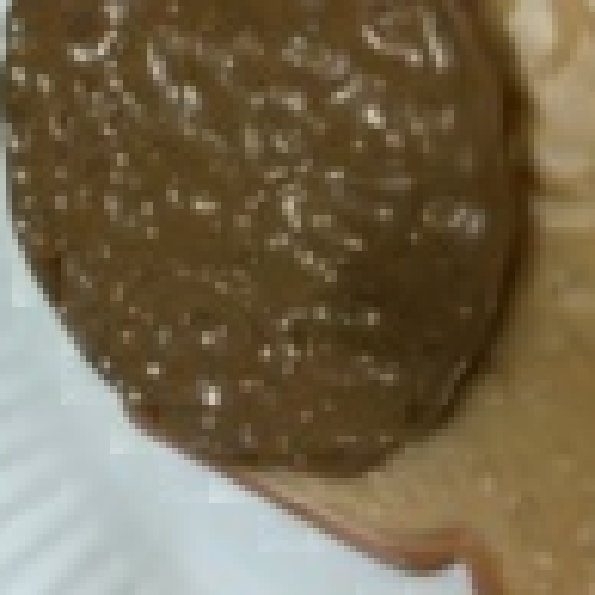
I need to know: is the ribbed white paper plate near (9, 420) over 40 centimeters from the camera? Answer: No
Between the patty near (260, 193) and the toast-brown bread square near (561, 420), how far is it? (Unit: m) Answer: Approximately 0.041 meters.
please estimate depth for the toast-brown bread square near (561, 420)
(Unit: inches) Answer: It's roughly 3.7 inches from the lens.
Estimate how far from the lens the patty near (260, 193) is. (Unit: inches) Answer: About 4.2 inches from the camera.
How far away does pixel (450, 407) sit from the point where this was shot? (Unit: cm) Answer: 10.2 centimeters from the camera.
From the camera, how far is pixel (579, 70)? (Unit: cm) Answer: That's 8.5 centimeters.
